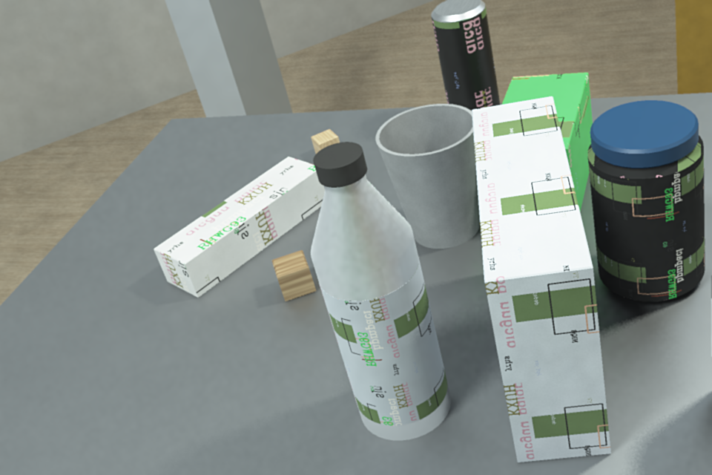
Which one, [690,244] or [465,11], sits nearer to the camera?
[690,244]

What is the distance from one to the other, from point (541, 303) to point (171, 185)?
1.930 feet

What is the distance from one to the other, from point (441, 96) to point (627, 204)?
2.387 metres

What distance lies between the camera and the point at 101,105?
11.088 ft

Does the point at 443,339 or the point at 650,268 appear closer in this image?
the point at 650,268

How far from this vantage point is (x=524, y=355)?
0.534m

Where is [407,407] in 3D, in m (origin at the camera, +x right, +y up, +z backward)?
(0.034, -0.113, -0.608)

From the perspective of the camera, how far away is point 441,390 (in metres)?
0.623

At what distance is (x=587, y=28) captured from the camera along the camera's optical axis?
314.8 centimetres

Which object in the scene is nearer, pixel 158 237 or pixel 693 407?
pixel 693 407

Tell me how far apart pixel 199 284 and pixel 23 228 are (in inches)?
88.70

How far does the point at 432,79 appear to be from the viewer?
3.093 metres

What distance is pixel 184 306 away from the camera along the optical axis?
0.812 meters

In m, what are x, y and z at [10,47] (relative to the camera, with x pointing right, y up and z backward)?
(-1.201, 0.660, -3.166)

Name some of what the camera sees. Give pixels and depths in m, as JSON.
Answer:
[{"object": "jar", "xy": [648, 200], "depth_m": 0.624}, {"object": "box", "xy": [539, 283], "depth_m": 0.503}]

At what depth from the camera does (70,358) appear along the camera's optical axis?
78.7 cm

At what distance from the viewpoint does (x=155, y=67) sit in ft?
11.120

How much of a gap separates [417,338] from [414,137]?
0.270 meters
